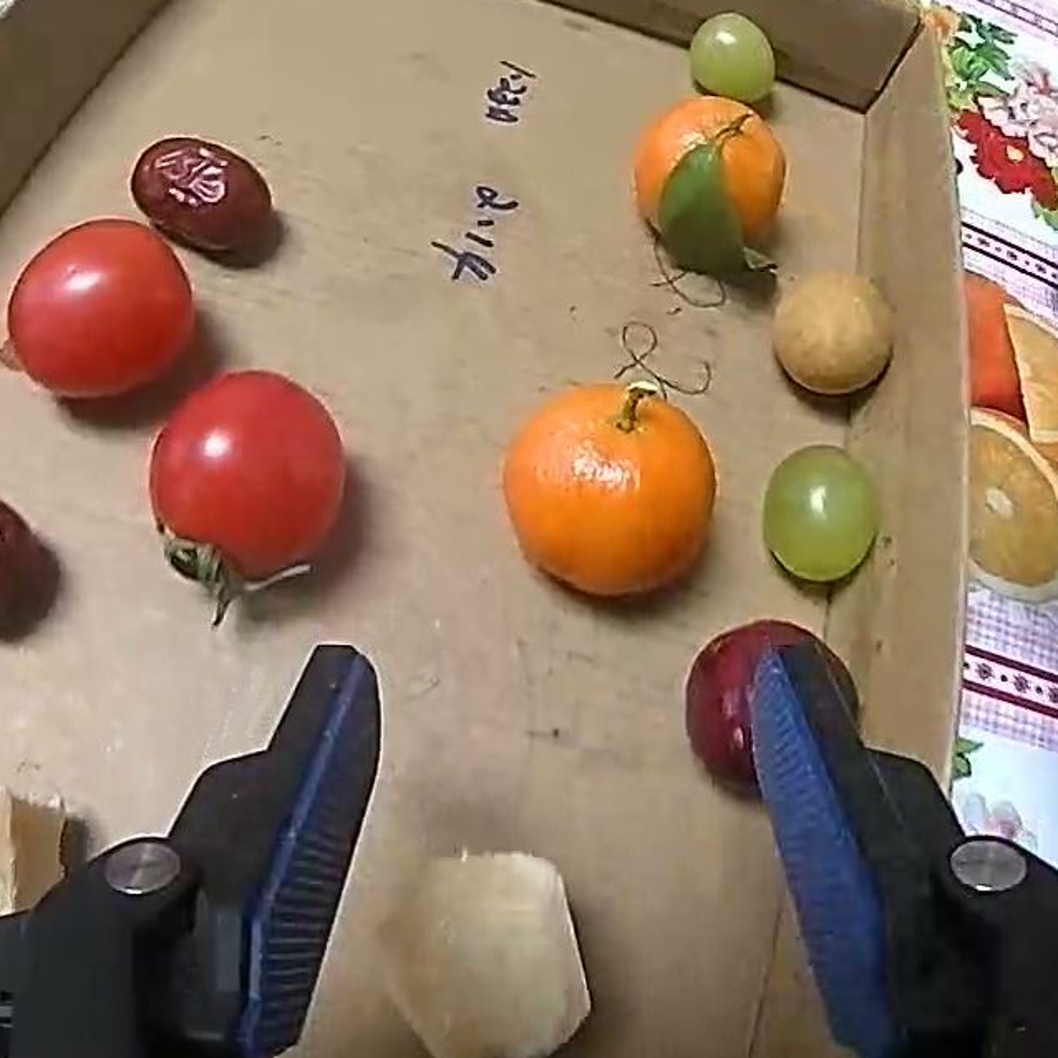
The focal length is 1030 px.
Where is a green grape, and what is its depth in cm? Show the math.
Pixel: (820, 509)
Edges: (793, 581), (848, 451)
Size in pixels = sqrt((848 - 793)**2 + (581 - 451)**2) = 141 px
Actual size ~ 2.6 cm
Depth = focal length * actual size / size in pixels = 1030 * 2.6 / 141 = 19.0 cm
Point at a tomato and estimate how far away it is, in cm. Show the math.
Pixel: (247, 476)
Edges: (204, 383), (292, 580)
Size in pixels = sqrt((292 - 204)**2 + (580 - 383)**2) = 216 px
Actual size ~ 3.5 cm
Depth = focal length * actual size / size in pixels = 1030 * 3.5 / 216 = 16.7 cm
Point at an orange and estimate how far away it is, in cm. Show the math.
Pixel: (607, 490)
Edges: (610, 383), (610, 602)
Size in pixels = 602 - 383 = 219 px
Actual size ~ 3.7 cm
Depth = focal length * actual size / size in pixels = 1030 * 3.7 / 219 = 17.4 cm
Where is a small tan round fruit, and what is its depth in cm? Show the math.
Pixel: (831, 332)
Edges: (832, 271), (832, 398)
Size in pixels = 398 - 271 = 127 px
Actual size ~ 2.7 cm
Depth = focal length * actual size / size in pixels = 1030 * 2.7 / 127 = 21.9 cm
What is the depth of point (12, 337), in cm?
16.3
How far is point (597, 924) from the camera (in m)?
0.151
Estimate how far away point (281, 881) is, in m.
0.076
